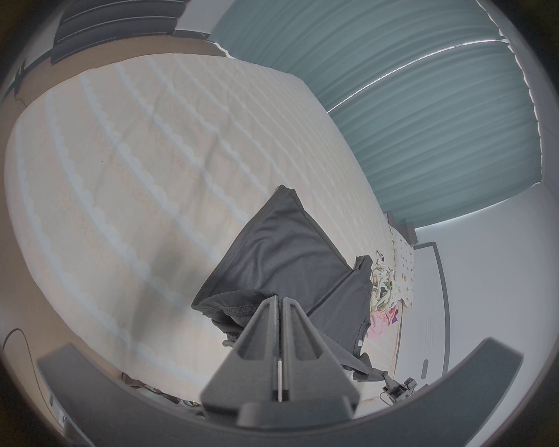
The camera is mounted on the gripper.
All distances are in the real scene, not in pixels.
The distance separating point 296,320 and point 271,143 is roughly 39 centimetres.
The 3D distance between point 190,269 and point 240,285 comes to 7 centimetres.
The camera sees point 229,146 at a depth of 27 centimetres.
The range from the camera to point 203,276 is 18 centimetres.
Judging by eye, point 271,143 is 36 centimetres from the camera.
When point 296,320 and point 297,111 are compared by distance to the camera, the closer is point 296,320.
Between point 240,285 and point 190,269, the lens is nearest to point 190,269.
